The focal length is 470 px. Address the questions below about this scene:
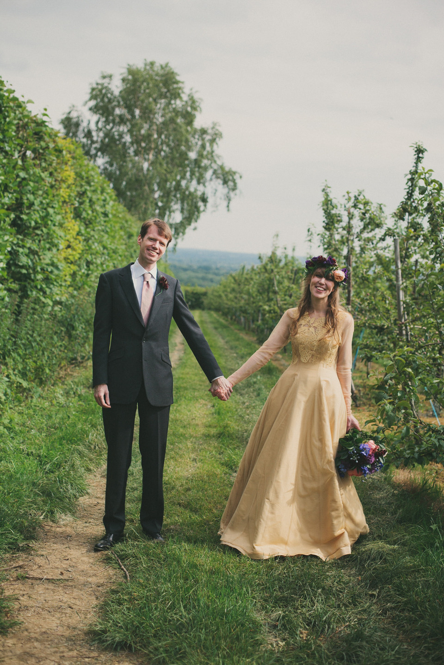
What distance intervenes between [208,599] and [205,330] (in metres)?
18.7

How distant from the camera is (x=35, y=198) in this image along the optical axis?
5785 millimetres

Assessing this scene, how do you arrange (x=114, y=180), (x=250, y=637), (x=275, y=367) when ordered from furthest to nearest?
(x=114, y=180)
(x=275, y=367)
(x=250, y=637)

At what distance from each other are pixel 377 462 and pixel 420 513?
2.71ft

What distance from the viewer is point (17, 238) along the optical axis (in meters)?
5.63

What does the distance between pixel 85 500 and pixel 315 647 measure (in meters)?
2.29

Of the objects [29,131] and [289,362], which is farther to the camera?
[289,362]

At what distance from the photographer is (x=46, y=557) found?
3023mm

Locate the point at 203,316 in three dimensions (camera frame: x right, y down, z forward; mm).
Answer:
(-1277, -1115, 33125)

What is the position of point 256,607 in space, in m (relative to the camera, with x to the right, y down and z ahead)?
(0.19, 1.47, 2.53)

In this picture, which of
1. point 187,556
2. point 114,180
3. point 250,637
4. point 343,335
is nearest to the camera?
point 250,637

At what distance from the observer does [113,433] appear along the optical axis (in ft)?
10.4

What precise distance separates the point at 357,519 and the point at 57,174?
19.4 feet

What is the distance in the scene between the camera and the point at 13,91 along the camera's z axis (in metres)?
5.08

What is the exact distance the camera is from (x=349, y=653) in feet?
7.36

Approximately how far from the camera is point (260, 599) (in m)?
2.61

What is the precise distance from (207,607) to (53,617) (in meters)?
0.80

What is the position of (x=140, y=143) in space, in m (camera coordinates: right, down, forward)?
(-3.60, -8.40, 21.02)

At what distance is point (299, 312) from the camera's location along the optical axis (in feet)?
11.6

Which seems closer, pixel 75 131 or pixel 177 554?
pixel 177 554

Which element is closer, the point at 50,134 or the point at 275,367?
the point at 50,134

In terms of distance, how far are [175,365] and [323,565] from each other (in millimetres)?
8058

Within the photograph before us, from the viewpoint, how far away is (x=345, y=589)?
271 centimetres
